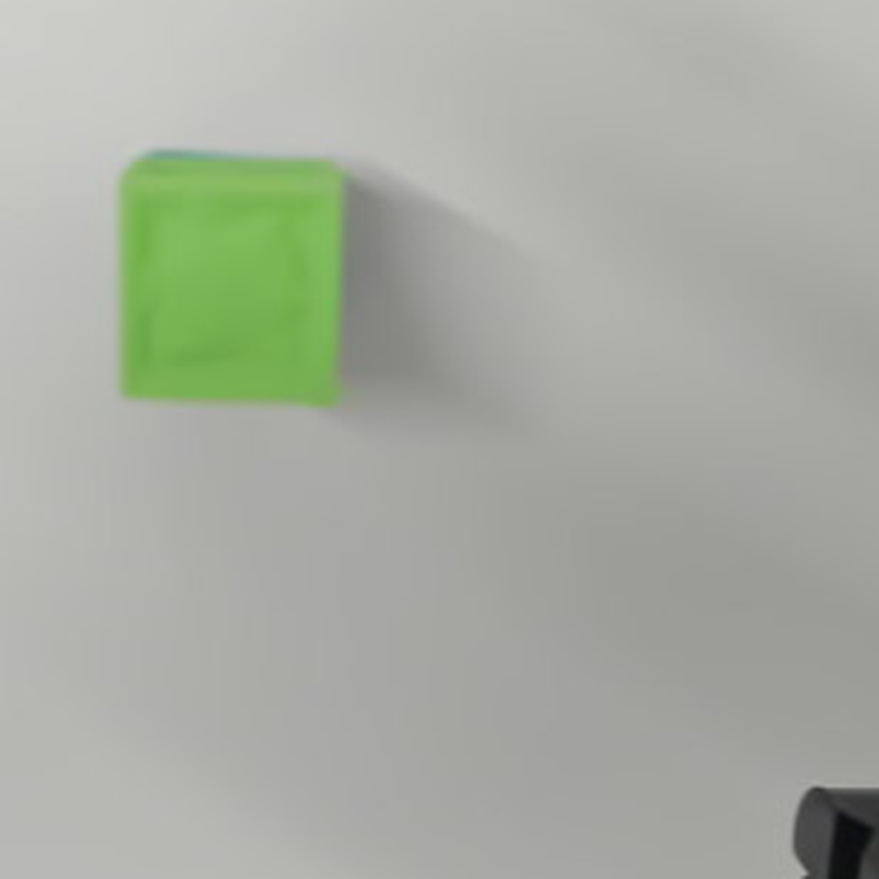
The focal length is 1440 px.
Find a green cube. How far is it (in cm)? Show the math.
Pixel: (231, 243)
Edge pixels: (122, 275), (341, 281)
Size in pixels = √((341 − 122)² + (281 − 275)²) = 219 px
Real size ≈ 5.3 cm
Depth = focal length × real size / size in pixels = 1440 × 5.3 / 219 = 34.8 cm
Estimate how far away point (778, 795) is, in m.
0.50
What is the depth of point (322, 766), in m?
0.49
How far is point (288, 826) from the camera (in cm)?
50.0
